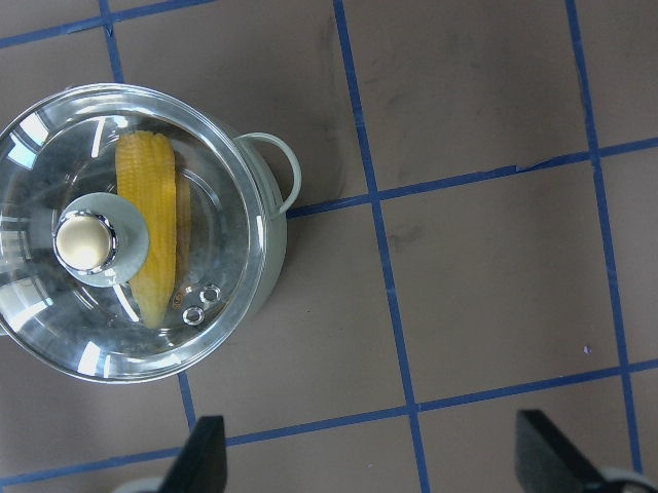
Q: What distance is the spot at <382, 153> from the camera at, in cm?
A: 50.3 cm
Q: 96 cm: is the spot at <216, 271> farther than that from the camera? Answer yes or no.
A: no
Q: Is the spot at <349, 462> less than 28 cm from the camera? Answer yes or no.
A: no
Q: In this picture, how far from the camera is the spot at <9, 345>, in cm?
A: 52.6 cm
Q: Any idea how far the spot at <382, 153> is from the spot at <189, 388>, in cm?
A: 33.4 cm
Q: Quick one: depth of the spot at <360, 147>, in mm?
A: 503 mm
